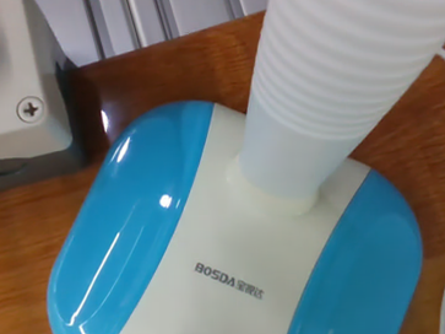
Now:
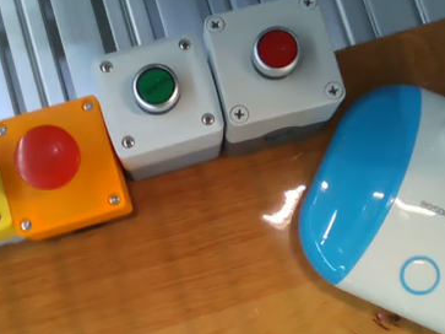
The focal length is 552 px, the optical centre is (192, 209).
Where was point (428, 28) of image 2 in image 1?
[242, 24]
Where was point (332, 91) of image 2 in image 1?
[30, 110]
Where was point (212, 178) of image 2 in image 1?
out of view
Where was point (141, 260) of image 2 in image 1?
out of view
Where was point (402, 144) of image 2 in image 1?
[178, 182]
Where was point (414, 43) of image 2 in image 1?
[224, 44]
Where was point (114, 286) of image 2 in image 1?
out of view
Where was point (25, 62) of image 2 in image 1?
out of view
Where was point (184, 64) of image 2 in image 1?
out of view
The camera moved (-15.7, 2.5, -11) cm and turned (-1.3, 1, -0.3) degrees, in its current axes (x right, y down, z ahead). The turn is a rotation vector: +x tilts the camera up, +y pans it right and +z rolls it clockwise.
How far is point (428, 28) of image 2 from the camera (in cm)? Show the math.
Match in image 1: (242, 24)
Lens distortion: small
Without the rotation = (242, 24) rotated by (1.3, -1, 0.3) degrees = (234, 10)
Parallax in x = 234 - 428 = -194 px
Pixels from centre = 234 - 192 = 42 px
Depth = (focal length * move right - pixels from centre * move ahead) / parallax = (552 * (-15.7) - 42 * (-11)) / (-194) = (-8666.4 - (-462)) / (-194) = -8204.4 / (-194) = 42.3 cm
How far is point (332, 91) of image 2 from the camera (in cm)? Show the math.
Match in image 1: (30, 110)
Lens distortion: small
Without the rotation = (30, 110) rotated by (1.3, -1, 0.3) degrees = (19, 96)
Parallax in x = 19 - 332 = -313 px
Pixels from centre = 19 - 192 = -173 px
Depth = (focal length * move right - pixels from centre * move ahead) / parallax = (552 * (-15.7) - (-173) * (-11)) / (-313) = (-8666.4 - 1903) / (-313) = -10569.4 / (-313) = 33.8 cm
